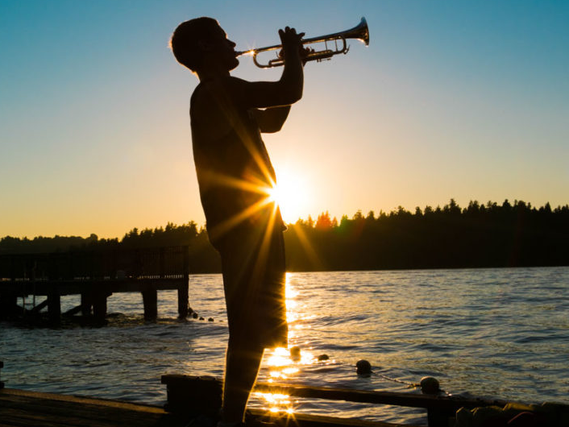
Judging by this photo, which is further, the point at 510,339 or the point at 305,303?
the point at 305,303

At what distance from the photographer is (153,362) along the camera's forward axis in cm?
1477

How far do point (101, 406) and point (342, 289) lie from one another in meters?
54.8

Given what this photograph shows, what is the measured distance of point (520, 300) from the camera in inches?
1377

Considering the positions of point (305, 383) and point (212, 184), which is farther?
point (305, 383)

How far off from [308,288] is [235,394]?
213 ft

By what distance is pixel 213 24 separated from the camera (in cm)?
314

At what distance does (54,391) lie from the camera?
10.3 m

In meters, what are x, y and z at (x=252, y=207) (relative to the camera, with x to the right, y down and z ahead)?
(-0.18, -0.03, 3.07)

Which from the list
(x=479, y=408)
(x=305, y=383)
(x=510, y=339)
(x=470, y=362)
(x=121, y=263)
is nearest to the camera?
(x=479, y=408)

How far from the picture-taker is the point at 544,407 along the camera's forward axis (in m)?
2.99

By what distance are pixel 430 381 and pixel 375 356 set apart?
5932 mm

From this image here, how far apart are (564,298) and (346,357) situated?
25.6 m

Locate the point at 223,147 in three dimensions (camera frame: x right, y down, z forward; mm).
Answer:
(-348, -380, 3073)

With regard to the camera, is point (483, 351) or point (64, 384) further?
point (483, 351)

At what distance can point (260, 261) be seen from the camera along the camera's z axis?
3.02 meters

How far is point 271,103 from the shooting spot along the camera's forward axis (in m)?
2.91

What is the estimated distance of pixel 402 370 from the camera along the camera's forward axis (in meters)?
13.4

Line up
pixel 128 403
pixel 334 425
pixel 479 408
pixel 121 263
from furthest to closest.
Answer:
pixel 121 263, pixel 128 403, pixel 334 425, pixel 479 408

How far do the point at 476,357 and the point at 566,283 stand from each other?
141 feet

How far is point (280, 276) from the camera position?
306 cm

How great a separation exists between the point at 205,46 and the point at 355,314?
27.7 metres

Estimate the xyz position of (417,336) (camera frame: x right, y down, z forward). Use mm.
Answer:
(4969, 4581, 20089)
